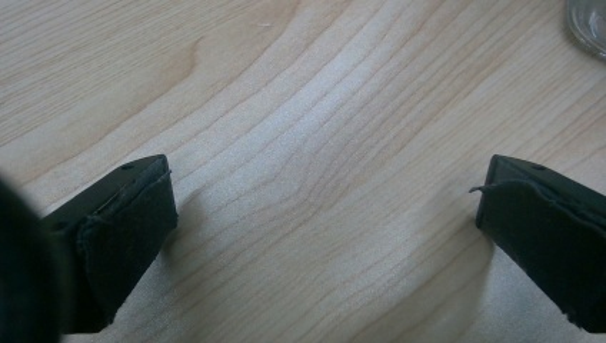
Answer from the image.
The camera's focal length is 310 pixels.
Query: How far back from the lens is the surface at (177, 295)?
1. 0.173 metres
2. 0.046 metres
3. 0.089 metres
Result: 3
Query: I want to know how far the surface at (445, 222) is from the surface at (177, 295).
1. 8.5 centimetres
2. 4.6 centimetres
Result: 1
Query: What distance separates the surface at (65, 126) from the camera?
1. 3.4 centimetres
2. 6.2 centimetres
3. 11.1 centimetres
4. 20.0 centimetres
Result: 3
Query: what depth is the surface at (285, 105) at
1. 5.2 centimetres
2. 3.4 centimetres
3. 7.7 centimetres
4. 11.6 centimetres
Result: 4
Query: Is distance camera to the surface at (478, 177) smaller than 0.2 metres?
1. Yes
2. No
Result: 1
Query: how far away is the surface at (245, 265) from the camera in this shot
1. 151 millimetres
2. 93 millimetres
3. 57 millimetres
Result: 2
